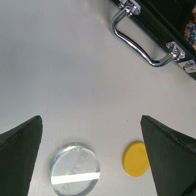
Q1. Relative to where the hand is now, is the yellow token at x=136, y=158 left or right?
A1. right

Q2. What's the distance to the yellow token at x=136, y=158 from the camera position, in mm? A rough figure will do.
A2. 255

